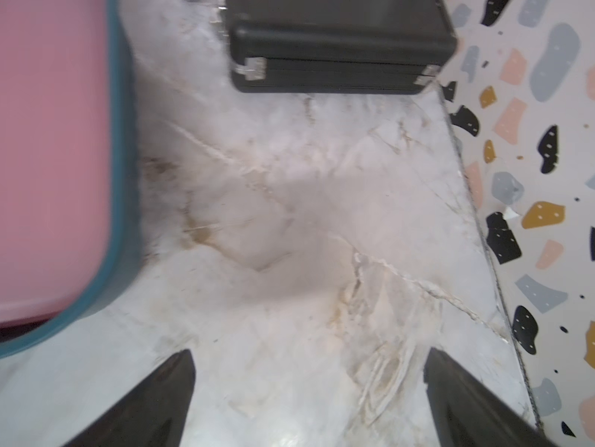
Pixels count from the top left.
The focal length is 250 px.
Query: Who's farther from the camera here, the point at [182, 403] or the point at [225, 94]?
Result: the point at [225, 94]
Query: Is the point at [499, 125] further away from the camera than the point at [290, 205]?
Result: yep
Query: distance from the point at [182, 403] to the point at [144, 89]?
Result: around 22.7 centimeters
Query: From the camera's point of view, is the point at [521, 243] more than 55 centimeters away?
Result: nope
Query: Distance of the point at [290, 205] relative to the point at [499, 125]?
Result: around 27.1 centimeters
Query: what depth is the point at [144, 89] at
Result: around 21.9 centimeters
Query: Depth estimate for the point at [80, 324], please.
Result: around 17.3 centimeters
